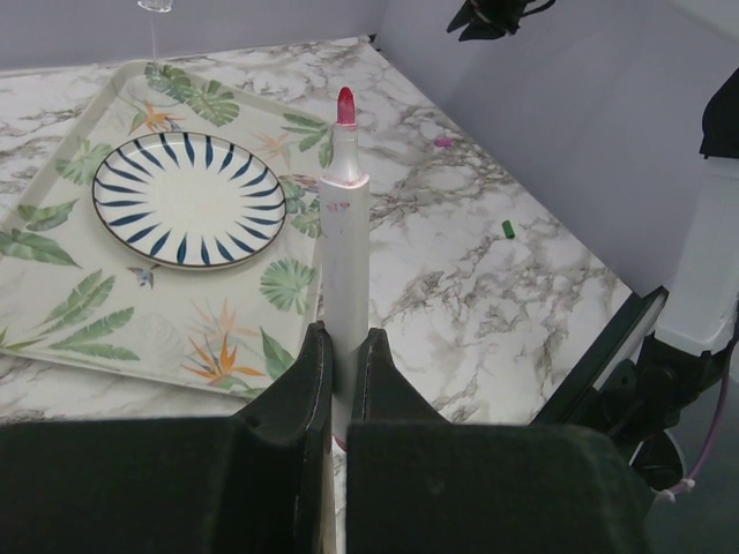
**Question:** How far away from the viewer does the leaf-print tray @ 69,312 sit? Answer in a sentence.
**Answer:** Along the camera's viewing axis, the leaf-print tray @ 69,312 is 40.7 centimeters out.

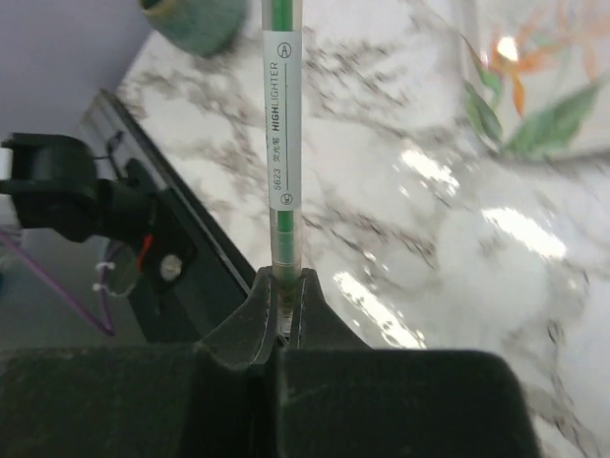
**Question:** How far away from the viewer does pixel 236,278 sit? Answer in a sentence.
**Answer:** Along the camera's viewing axis, pixel 236,278 is 36.8 centimeters out.

